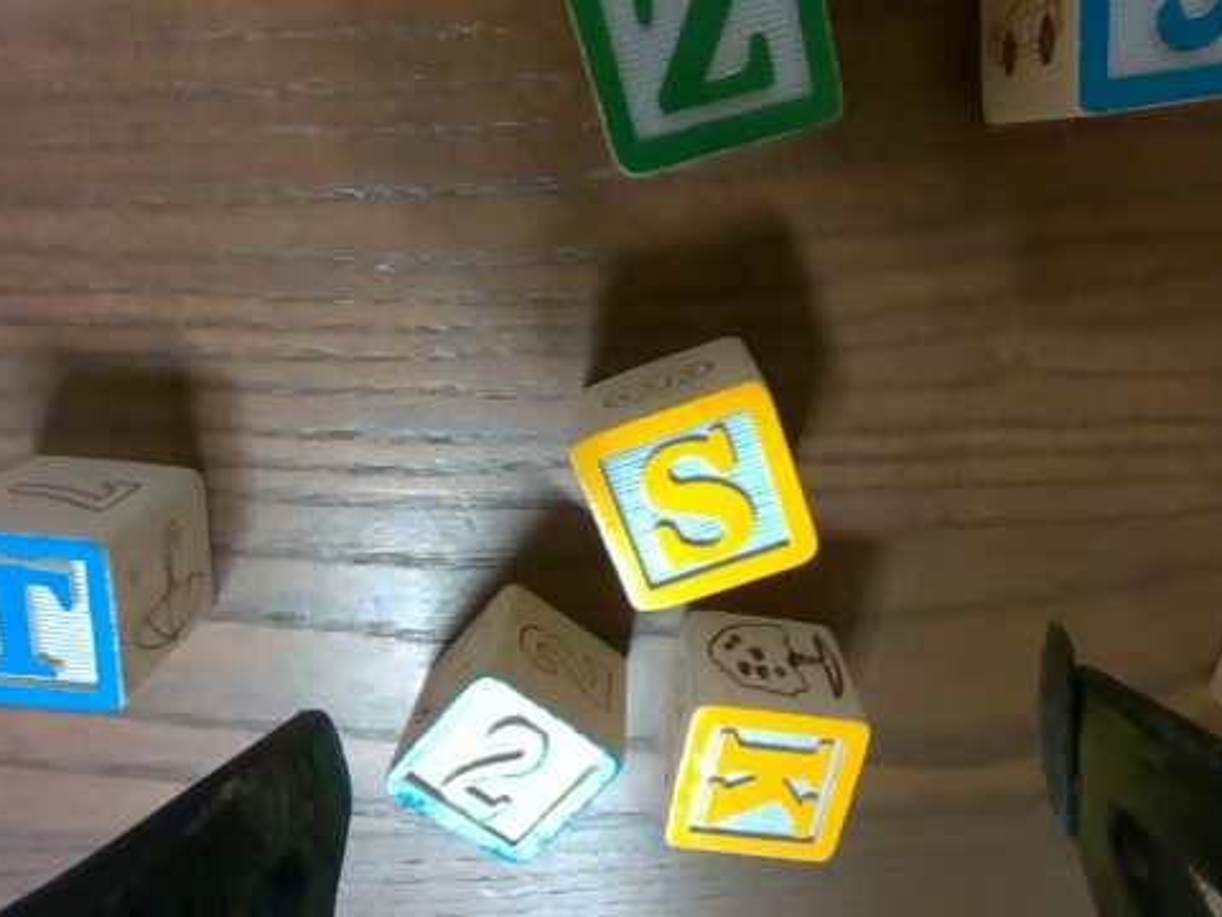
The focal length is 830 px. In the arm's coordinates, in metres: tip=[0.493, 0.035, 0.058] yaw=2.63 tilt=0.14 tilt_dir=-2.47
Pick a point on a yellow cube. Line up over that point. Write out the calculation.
Yellow cube: pixel (683, 457)
Going straight down, the gripper lands at: (660, 616)
Offset right in the image ≈ 0.002 m
Offset up in the image ≈ 0.027 m
Image right, in the arm's axes = (cos(yaw), sin(yaw)) = (cos(2.63), sin(2.63)) = (-0.872, 0.490)
Image up, in the arm's axes = (-sin(yaw), cos(yaw)) = (-0.490, -0.872)
Move = offset right · image right + offset up · image up = 0.002 · (-0.872, 0.490) + 0.027 · (-0.490, -0.872) = (-0.015, -0.023) m
Goal = tip + move = (0.493, 0.035) + (-0.015, -0.023) = (0.478, 0.012) m
Distance to move = √((-0.015)² + (-0.023)²) = 0.027 m
Lined up to begin with (within 0.02 m)? 0.027 ≥ 0.02, so no
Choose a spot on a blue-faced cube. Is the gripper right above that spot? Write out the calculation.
Blue-faced cube: pixel (1083, 54)
Going straight down, the gripper lands at: (660, 616)
Offset right in the image ≈ 0.052 m
Offset up in the image ≈ 0.079 m
Image right, in the arm's axes = (cos(yaw), sin(yaw)) = (cos(2.63), sin(2.63)) = (-0.872, 0.490)
Image up, in the arm's axes = (-sin(yaw), cos(yaw)) = (-0.490, -0.872)
Move = offset right · image right + offset up · image up = 0.052 · (-0.872, 0.490) + 0.079 · (-0.490, -0.872) = (-0.084, -0.043) m
Goal = tip + move = (0.493, 0.035) + (-0.084, -0.043) = (0.409, -0.008) m
Distance to move = √((-0.084)² + (-0.043)²) = 0.094 m
Lined up (within 0.02 m)? 0.094 ≥ 0.02, so no
